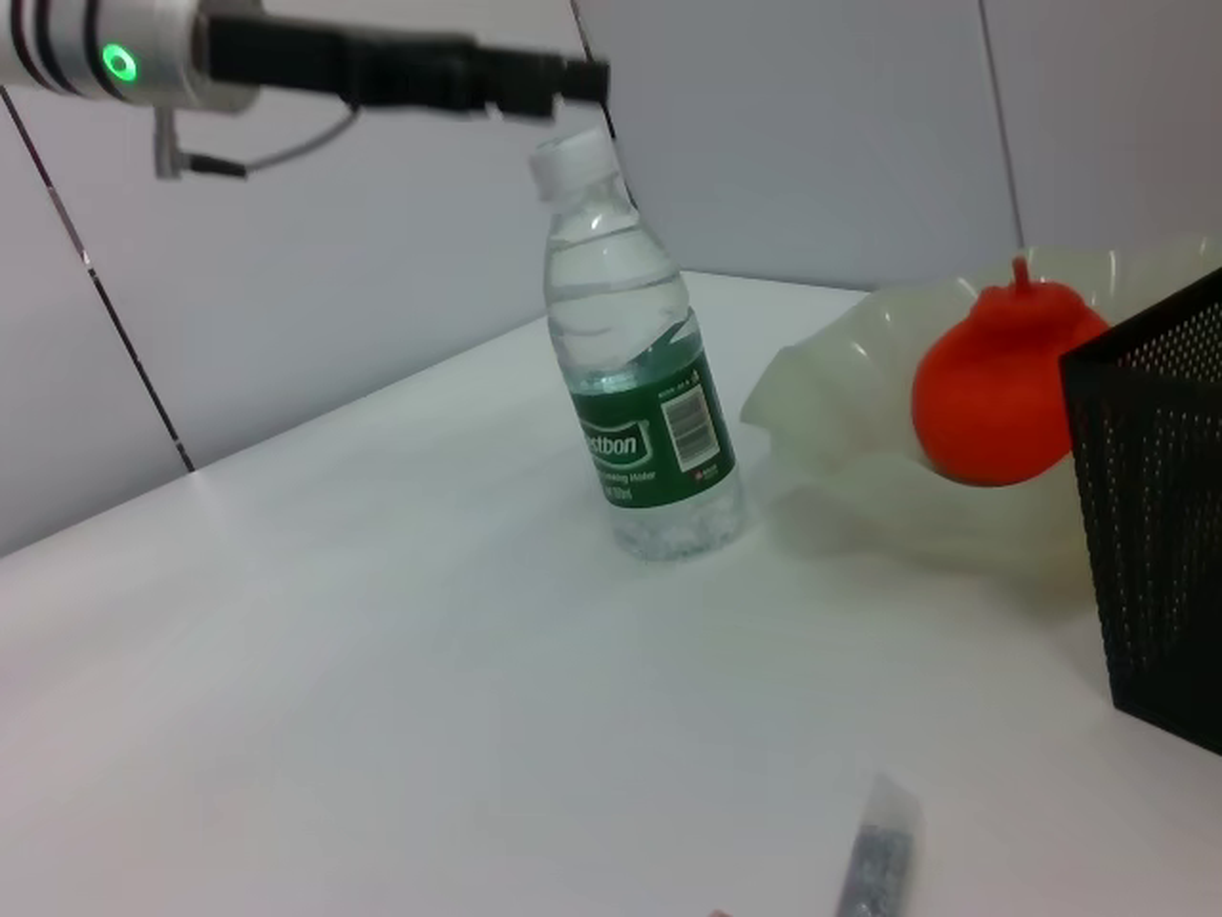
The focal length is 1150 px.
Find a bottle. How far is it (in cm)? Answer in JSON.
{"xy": [638, 383], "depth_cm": 46.0}
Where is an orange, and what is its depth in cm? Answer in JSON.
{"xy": [1003, 394], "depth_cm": 44.8}
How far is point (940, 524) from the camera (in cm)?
42.4
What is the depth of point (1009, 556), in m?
0.422
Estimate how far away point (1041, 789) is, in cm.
31.7
